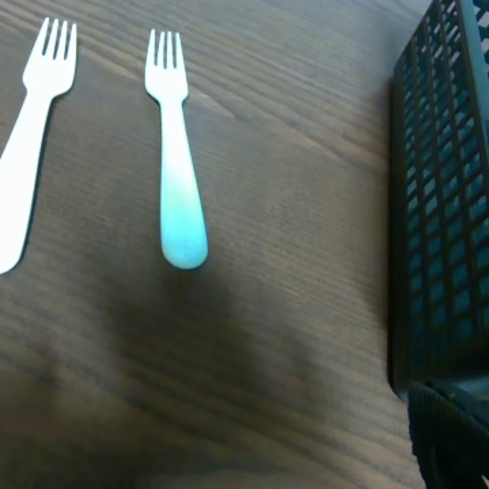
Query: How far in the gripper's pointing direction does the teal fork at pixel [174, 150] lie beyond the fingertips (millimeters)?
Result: About 172 millimeters
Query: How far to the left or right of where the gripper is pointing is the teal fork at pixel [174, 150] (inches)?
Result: Left 0.5 inches
